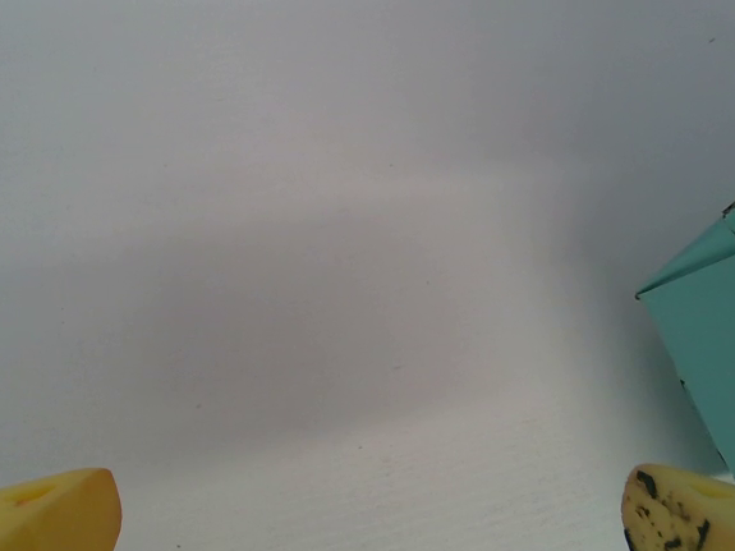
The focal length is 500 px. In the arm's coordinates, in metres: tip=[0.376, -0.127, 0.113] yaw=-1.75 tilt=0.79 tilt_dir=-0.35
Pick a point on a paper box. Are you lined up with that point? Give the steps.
Paper box: pixel (727, 344)
Spot straight below the gripper: (328, 482)
Error right in the image ≈ 0.134 m
Error up in the image ≈ 0.045 m
Image right, in the arm's axes = (cos(yaw), sin(yaw)) = (cos(-1.75), sin(-1.75)) = (-0.178, -0.984)
Image up, in the arm's axes = (-sin(yaw), cos(yaw)) = (0.984, -0.178)
Move = error right × image right + error up × image up = 0.134 × (-0.178, -0.984) + 0.045 × (0.984, -0.178) = (0.020, -0.140) m
Goal = tip + move = (0.376, -0.127) + (0.020, -0.140) = (0.396, -0.267) m
Length of the move = √(0.020² + (-0.140)²) = 0.141 m
Lined up (within 0.02 m)? 0.141 ≥ 0.02, so no
